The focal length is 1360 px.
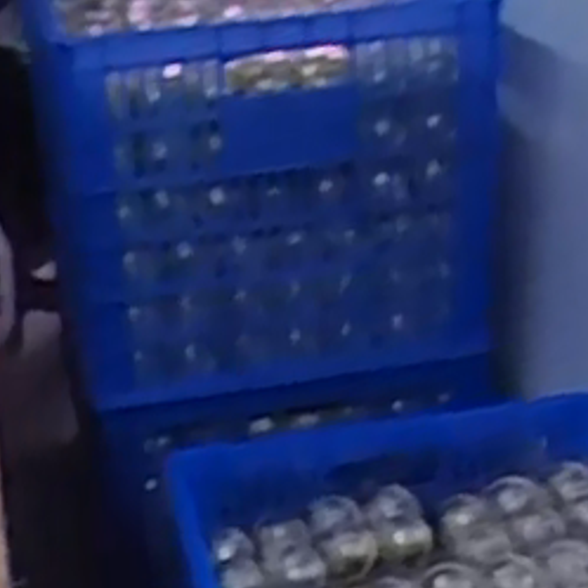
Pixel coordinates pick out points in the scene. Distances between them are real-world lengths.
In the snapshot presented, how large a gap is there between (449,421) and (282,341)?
0.219 metres

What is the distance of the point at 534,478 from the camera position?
1480 mm

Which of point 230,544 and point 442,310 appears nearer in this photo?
point 230,544

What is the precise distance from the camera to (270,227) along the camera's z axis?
1514 mm

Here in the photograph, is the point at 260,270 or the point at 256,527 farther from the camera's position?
the point at 260,270

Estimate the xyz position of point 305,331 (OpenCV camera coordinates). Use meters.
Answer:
(0.013, 0.044, 1.573)

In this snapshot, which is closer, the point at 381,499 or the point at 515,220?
the point at 381,499

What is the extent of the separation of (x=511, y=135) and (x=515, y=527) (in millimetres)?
448

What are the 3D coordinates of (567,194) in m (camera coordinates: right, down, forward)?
(0.312, -0.112, 1.585)

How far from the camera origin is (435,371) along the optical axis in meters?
1.620

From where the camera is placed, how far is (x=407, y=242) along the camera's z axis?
1.552 m

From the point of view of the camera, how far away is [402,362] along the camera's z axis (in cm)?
161.0

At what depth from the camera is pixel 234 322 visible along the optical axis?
1.545 m

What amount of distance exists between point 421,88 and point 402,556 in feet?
1.639

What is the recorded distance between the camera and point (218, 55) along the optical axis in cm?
143.0

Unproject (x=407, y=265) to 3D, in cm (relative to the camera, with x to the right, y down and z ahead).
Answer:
(12.9, -3.2, 156.7)

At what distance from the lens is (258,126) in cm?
146.0

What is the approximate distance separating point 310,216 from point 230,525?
0.359 m

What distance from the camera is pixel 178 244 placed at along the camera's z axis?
4.905 ft

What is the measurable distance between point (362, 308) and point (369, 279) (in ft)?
0.116

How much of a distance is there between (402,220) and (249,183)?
181 millimetres
